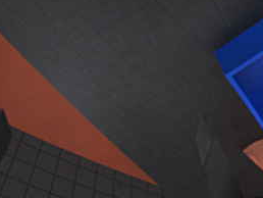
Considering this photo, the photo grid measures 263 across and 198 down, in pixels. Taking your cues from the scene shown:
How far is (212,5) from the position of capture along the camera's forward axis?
8.53 inches

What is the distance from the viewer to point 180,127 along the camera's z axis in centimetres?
30.0

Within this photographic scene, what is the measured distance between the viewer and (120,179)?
705mm

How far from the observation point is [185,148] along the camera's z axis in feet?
1.047

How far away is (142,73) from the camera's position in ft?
0.851

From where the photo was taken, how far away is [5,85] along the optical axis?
27.4cm
